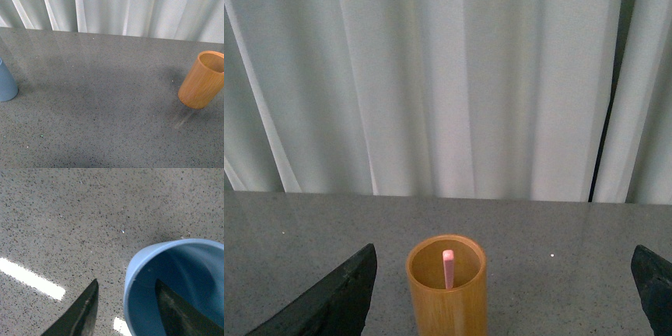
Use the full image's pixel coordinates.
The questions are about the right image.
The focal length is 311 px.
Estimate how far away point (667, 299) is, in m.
0.083
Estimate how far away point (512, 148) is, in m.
0.609
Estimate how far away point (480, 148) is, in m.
0.586
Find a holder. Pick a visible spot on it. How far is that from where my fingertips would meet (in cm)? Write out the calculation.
Where the fingertips would meet: at (497, 253), depth ~ 10.0 cm
Holder: at (446, 303), depth ~ 28.1 cm
Forward = object depth - fingertip depth = 28.1 - 10.0 = 18.1 cm
Right of the fingertips ~ -3.2 cm
Down from the fingertips ~ 8.7 cm
Distance = sqrt(forward**2 + right**2 + down**2) = sqrt(18.1**2 + (-3.2)**2 + 8.7**2) = 20.3 cm
